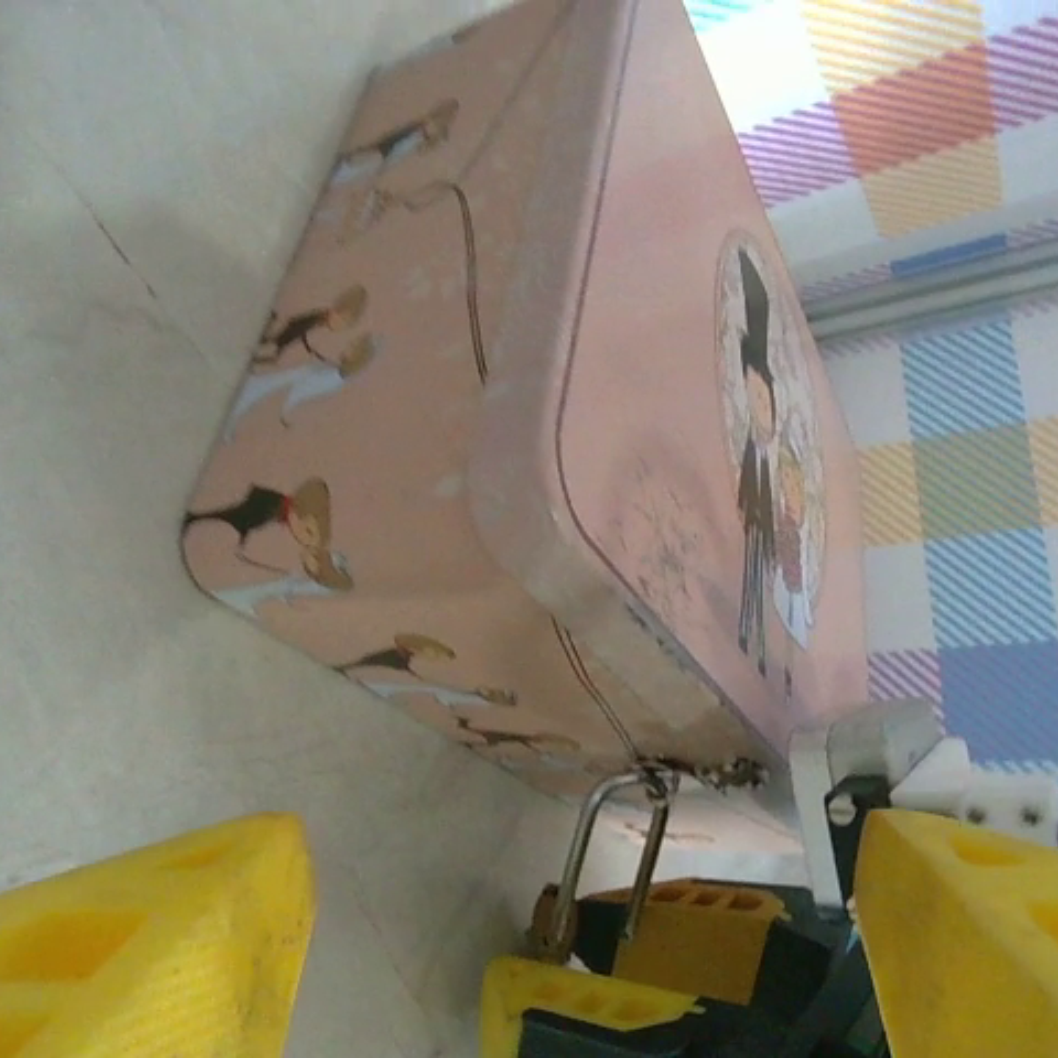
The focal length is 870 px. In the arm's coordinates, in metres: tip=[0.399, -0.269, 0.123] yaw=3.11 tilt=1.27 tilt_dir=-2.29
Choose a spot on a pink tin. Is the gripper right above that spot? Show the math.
Pink tin: pixel (532, 472)
Where the gripper would land: (8, 864)
Error right in the image ≈ 0.012 m
Error up in the image ≈ 0.054 m
Image right, in the arm's axes = (cos(yaw), sin(yaw)) = (cos(3.11), sin(3.11)) = (-1.000, 0.032)
Image up, in the arm's axes = (-sin(yaw), cos(yaw)) = (-0.032, -1.000)
Move = error right · image right + error up · image up = 0.012 · (-1.000, 0.032) + 0.054 · (-0.032, -1.000) = (-0.014, -0.054) m
Goal = tip + move = (0.399, -0.269) + (-0.014, -0.054) = (0.385, -0.323) m
Length of the move = √((-0.014)² + (-0.054)²) = 0.056 m
Lined up (within 0.02 m)? 0.056 ≥ 0.02, so no
